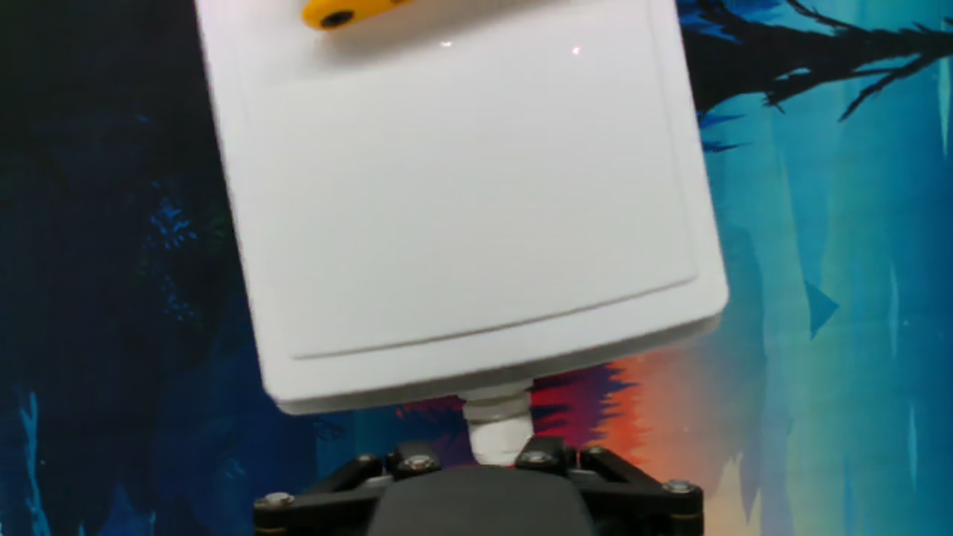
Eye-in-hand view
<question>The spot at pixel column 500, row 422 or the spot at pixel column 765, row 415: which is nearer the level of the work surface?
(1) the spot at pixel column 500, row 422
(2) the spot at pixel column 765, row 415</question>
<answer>(2)</answer>
